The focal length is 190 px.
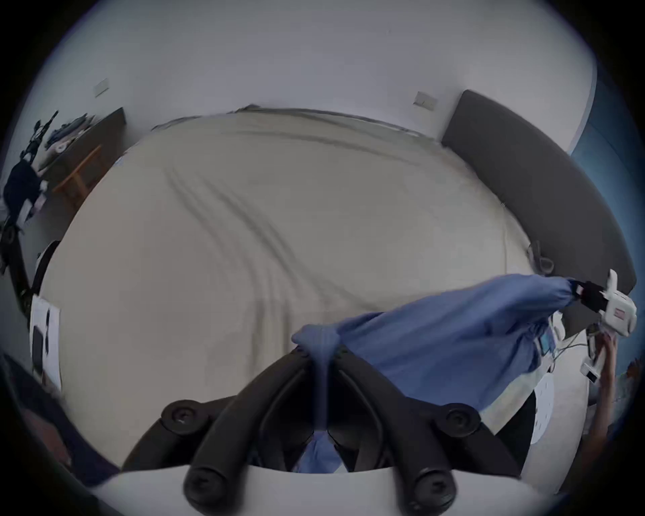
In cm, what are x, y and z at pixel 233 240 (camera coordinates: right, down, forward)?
(-16.9, -3.4, 33.6)

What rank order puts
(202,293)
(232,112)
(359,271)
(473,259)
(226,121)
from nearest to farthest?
(202,293) < (359,271) < (473,259) < (226,121) < (232,112)

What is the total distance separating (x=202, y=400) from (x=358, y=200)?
0.506 m

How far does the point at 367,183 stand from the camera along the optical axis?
1.663 ft

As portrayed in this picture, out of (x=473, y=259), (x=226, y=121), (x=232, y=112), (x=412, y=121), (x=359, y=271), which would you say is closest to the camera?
(x=359, y=271)

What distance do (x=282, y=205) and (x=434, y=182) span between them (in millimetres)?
574

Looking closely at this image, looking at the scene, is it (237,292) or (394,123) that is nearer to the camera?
(237,292)

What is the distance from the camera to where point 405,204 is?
482 millimetres

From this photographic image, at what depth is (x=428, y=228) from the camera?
0.443 m

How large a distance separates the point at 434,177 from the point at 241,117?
0.963 metres

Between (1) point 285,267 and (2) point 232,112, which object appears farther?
(2) point 232,112

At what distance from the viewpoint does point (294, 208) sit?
40.4 centimetres

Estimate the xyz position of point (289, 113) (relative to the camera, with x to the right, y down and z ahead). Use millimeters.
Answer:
(-179, -784, 829)

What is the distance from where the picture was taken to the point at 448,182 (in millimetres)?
643

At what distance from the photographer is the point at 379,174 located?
55.0 centimetres

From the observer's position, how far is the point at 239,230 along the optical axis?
1.149 feet

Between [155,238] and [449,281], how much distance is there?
64.7 centimetres

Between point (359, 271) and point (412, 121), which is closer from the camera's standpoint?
point (359, 271)

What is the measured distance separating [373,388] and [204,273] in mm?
320

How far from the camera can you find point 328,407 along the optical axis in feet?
0.258

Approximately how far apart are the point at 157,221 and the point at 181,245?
0.129 metres

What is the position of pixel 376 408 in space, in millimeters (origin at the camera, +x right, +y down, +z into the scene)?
(19, 52, 51)

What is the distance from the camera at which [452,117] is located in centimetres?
91.4
